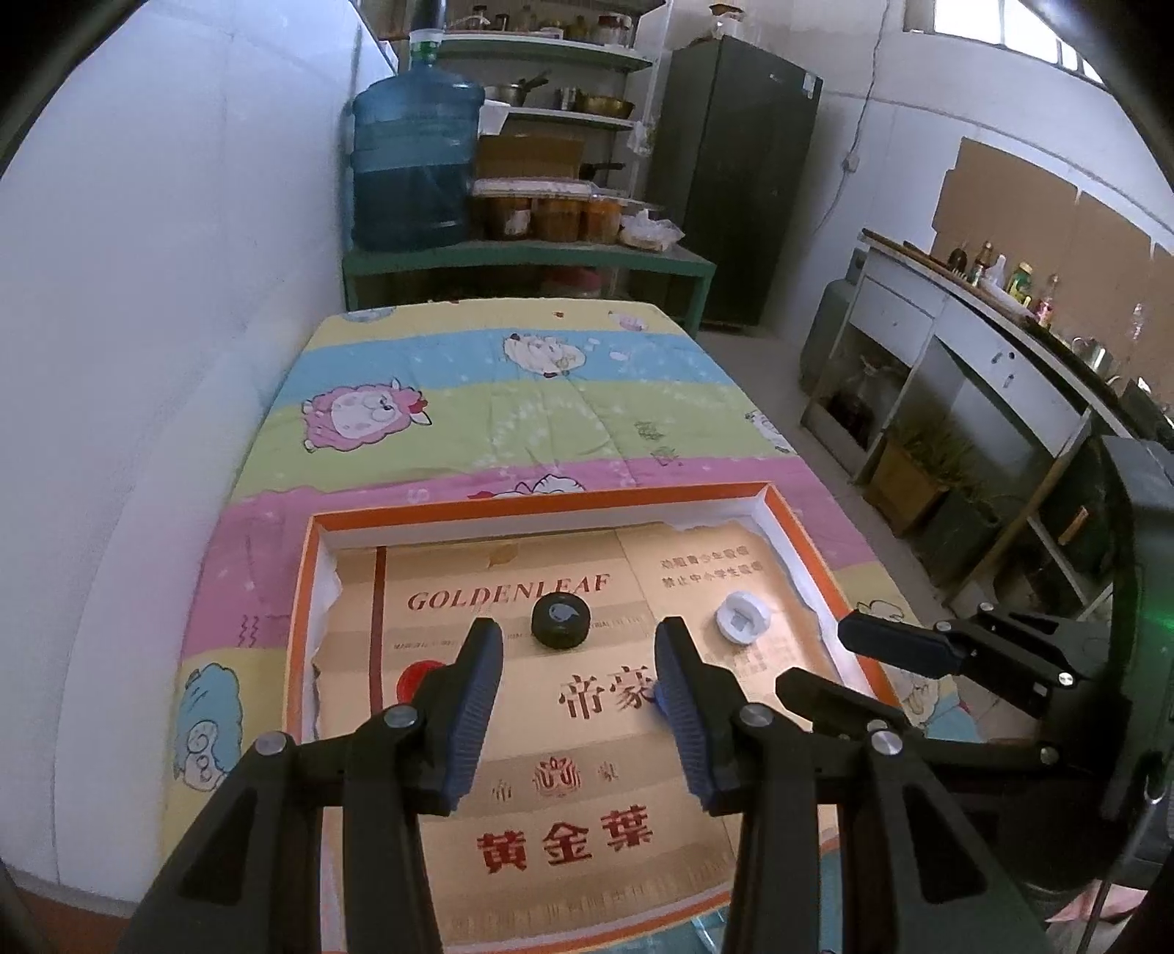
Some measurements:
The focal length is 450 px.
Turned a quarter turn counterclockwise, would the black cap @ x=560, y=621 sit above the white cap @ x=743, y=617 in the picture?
no
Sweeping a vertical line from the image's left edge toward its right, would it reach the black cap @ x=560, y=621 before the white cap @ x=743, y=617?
yes
